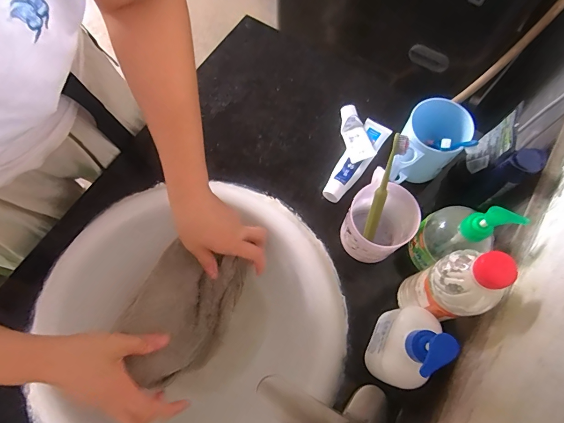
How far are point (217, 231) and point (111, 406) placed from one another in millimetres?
212

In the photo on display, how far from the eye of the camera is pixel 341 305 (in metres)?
0.491

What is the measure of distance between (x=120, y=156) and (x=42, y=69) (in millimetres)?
327

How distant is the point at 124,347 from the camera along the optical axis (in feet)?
1.304

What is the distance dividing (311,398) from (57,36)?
41.1 centimetres

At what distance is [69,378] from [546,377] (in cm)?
42.6

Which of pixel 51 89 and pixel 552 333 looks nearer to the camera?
pixel 552 333

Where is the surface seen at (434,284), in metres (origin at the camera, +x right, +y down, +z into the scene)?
(0.157, 0.075, 0.365)

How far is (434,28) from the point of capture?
2.502ft

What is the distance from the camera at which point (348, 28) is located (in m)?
0.805

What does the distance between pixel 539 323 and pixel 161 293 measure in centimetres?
39.7

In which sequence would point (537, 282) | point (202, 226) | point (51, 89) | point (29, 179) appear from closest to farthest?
point (51, 89) → point (537, 282) → point (202, 226) → point (29, 179)

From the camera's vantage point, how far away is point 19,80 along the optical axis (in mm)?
258

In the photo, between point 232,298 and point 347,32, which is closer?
point 232,298

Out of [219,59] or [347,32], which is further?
[347,32]

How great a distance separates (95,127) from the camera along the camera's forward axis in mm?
510

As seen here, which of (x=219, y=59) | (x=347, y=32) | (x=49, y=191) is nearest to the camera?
(x=49, y=191)

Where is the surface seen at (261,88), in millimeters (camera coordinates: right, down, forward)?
(-35, -213, 619)

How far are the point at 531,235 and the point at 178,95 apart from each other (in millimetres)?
424

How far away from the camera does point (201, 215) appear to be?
1.392ft

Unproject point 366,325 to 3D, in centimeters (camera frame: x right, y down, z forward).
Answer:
(11.4, 15.3, 47.6)

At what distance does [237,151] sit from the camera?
57.9 centimetres

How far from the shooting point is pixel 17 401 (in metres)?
0.455
